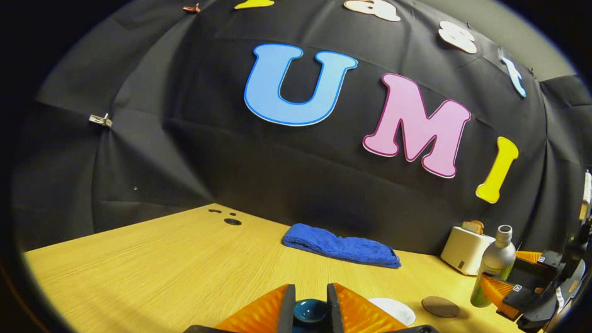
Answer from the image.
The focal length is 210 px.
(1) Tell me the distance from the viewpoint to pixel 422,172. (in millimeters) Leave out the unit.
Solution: 577
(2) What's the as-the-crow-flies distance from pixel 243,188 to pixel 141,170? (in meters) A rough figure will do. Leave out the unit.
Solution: 0.39
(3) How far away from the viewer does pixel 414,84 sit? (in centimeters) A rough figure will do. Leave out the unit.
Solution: 57
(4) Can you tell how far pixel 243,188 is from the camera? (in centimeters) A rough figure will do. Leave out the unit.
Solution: 67
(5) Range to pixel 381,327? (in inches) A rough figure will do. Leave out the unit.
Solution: 2
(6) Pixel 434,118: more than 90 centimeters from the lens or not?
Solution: nope
